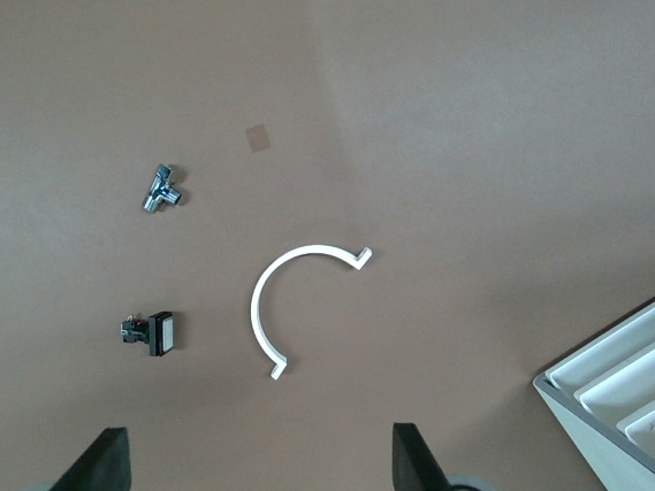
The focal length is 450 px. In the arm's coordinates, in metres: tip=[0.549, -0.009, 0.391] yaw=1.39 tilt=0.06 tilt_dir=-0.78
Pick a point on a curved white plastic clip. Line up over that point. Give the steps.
Curved white plastic clip: pixel (358, 261)
Where the gripper would land: (293, 272)
Offset right in the picture ≈ 0.079 m
Offset up in the picture ≈ 0.015 m
Picture right, in the arm's axes = (cos(yaw), sin(yaw)) = (cos(1.39), sin(1.39)) = (0.180, 0.984)
Picture up, in the arm's axes = (-sin(yaw), cos(yaw)) = (-0.984, 0.180)
Move = offset right × picture right + offset up × picture up = 0.079 × (0.180, 0.984) + 0.015 × (-0.984, 0.180) = (-0.001, 0.080) m
Goal = tip + move = (0.549, -0.009) + (-0.001, 0.080) = (0.548, 0.071) m
Distance to move = √((-0.001)² + 0.080²) = 0.080 m
Lined up before moving (within 0.02 m)? 0.080 ≥ 0.02, so no
